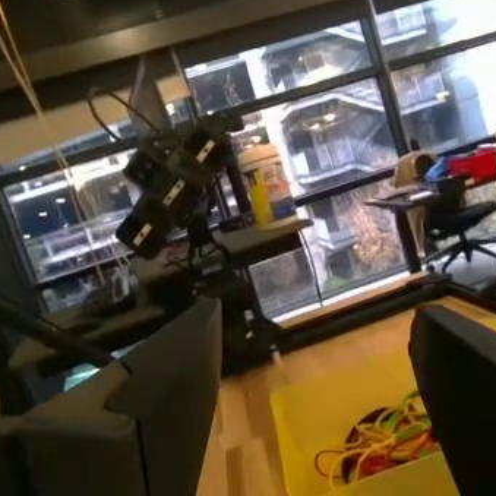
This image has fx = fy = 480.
Would you say the end effector should go up or down, in its camera view, to point directly at the yellow bin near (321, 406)? Tell me briefly.
Down in the wrist-cam view.

How far is the yellow bin from me, looking through this camera? I need it in metres. Tell me briefly.
About 0.49 metres.

